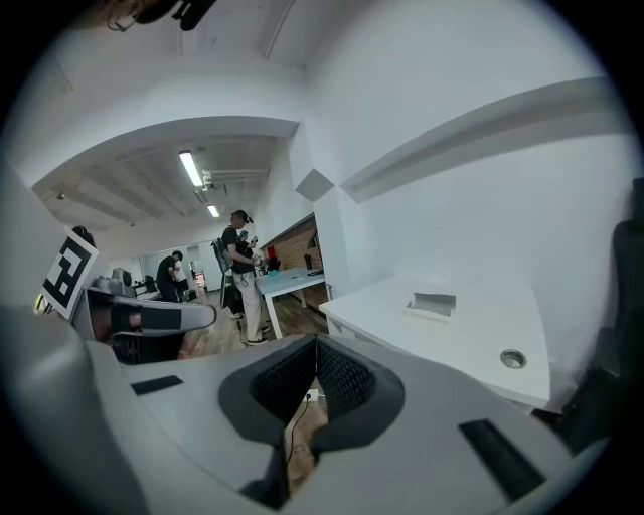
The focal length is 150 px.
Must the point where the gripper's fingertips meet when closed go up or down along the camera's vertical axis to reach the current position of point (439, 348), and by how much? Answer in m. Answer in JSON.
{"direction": "down", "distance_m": 0.170}

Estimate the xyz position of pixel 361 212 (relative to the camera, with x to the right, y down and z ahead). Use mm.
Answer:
(319, -357, 1156)

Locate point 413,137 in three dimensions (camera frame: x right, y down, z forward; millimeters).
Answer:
(434, -572, 544)

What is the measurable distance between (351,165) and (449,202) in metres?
0.647

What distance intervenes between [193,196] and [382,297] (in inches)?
207.84

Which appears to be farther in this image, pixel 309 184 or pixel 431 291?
pixel 309 184

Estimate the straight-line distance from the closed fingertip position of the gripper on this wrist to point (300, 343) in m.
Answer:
0.015

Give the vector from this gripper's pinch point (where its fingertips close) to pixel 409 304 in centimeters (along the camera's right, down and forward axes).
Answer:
(33.6, 12.2, 40.6)

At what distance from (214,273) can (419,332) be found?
573.4cm

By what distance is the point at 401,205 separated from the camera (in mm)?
850

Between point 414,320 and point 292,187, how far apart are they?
2.061 metres

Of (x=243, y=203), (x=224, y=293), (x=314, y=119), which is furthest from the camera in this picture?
(x=243, y=203)

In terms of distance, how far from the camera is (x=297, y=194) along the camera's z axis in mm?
1868

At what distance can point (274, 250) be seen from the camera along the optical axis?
3.961 meters

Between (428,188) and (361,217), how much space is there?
1.798 feet

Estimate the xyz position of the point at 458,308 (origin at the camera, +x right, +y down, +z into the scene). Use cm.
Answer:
(48.2, 17.8, 41.4)

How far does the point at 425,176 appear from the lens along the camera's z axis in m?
0.681

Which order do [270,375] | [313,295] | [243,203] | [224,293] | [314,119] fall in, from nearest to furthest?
[270,375] → [314,119] → [224,293] → [313,295] → [243,203]

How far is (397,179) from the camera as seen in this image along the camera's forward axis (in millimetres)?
827

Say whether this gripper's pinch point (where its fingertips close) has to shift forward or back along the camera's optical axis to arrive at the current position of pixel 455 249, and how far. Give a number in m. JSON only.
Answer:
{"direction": "forward", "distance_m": 0.520}

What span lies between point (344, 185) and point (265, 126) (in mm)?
875

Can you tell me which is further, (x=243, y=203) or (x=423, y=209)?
(x=243, y=203)

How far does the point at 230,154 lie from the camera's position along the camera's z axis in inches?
90.62

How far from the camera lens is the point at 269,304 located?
1.303 metres

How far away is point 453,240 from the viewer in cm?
62.9

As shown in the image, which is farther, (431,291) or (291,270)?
(291,270)

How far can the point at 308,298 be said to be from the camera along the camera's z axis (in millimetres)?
2502
